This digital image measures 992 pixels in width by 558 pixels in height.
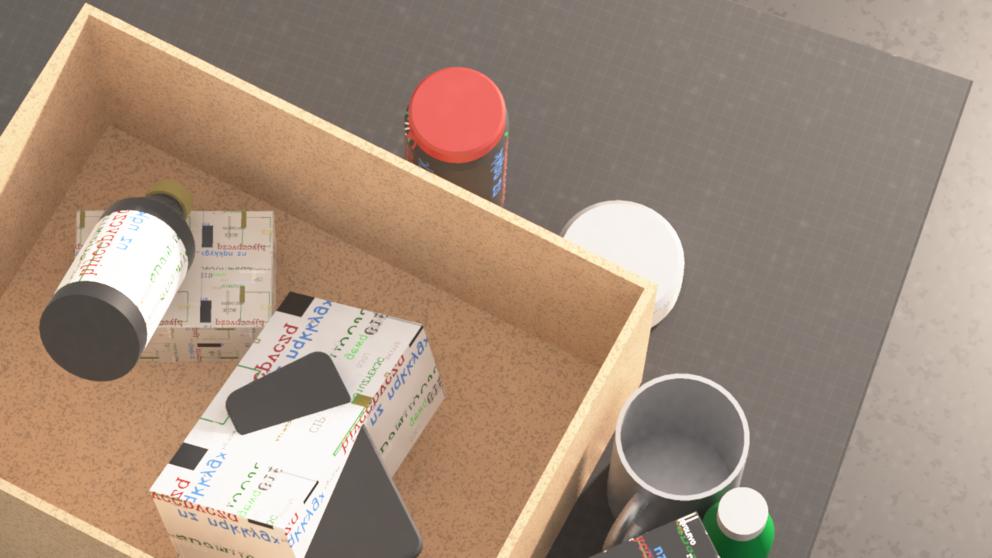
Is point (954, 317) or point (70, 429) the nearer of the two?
point (70, 429)

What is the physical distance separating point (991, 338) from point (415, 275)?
2.700ft

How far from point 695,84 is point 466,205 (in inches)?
10.84

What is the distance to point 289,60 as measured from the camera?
246.4 centimetres

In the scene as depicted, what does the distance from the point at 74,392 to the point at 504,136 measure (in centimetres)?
32.8

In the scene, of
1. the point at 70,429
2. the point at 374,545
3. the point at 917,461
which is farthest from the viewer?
the point at 917,461

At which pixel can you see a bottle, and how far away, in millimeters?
(120, 284), 2212 millimeters

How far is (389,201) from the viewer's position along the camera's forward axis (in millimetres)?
2310

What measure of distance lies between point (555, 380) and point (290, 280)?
18.6 centimetres

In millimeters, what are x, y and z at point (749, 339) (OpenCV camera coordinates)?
(166, 40, 2396)

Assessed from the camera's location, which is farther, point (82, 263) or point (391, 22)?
point (391, 22)

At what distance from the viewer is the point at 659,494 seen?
7.368 ft

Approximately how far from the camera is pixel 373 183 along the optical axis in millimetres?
2295

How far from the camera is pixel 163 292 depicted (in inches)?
88.37

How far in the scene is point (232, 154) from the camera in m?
2.375

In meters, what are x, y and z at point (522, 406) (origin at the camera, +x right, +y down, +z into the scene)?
(0.017, 0.082, 2.373)

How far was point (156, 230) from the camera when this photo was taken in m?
2.262

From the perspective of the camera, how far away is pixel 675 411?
2330 mm
